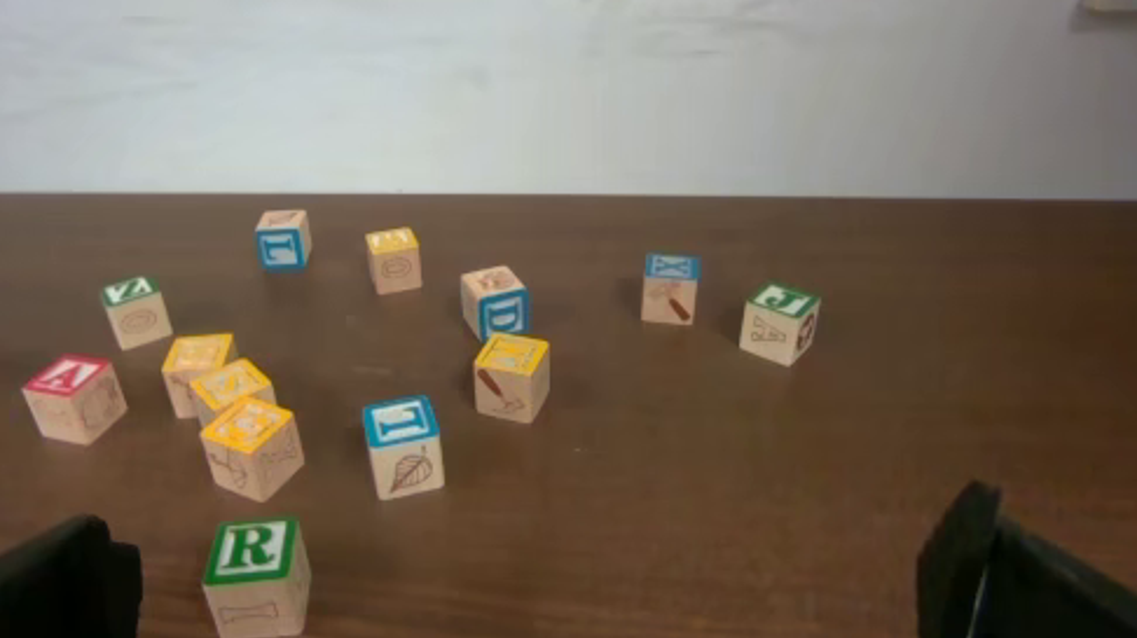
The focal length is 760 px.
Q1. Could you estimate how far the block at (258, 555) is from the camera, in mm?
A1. 276 mm

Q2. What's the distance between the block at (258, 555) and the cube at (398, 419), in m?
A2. 0.085 m

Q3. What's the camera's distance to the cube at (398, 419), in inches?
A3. 13.3 in

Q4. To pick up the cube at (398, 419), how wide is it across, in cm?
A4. 2.9 cm

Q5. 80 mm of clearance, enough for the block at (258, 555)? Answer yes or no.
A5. Yes

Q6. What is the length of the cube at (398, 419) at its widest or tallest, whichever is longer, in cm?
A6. 4.2 cm

